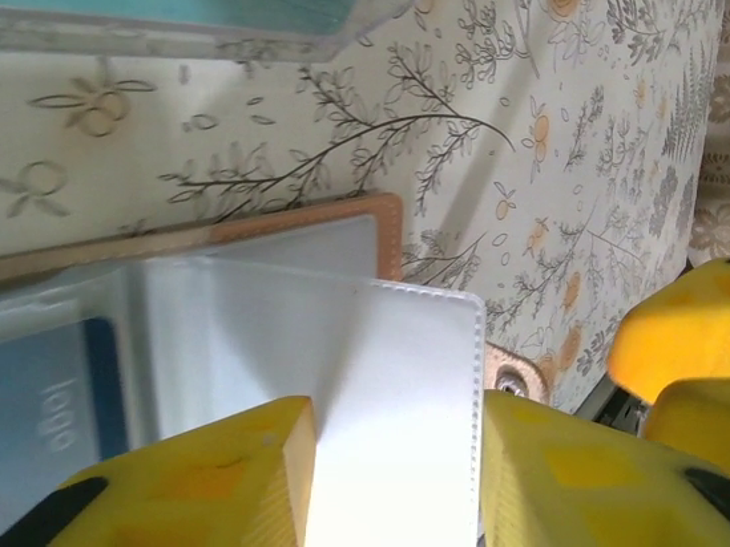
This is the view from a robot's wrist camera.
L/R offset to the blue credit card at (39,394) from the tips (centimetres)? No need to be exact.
Roughly 5cm to the left for the blue credit card at (39,394).

